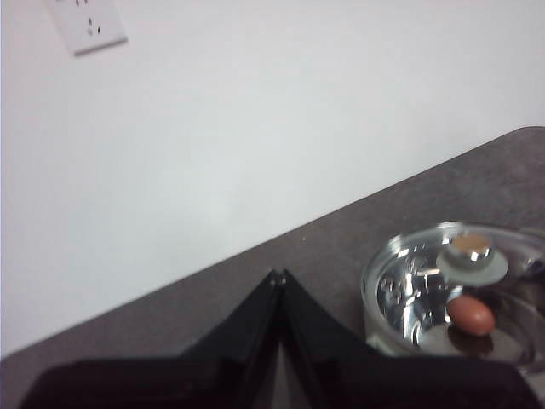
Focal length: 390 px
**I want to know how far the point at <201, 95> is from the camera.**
69.1 cm

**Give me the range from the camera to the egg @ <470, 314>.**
49.0 cm

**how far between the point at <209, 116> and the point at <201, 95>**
4.0 cm

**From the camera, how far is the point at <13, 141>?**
59.6 cm

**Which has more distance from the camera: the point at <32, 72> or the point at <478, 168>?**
the point at <478, 168>

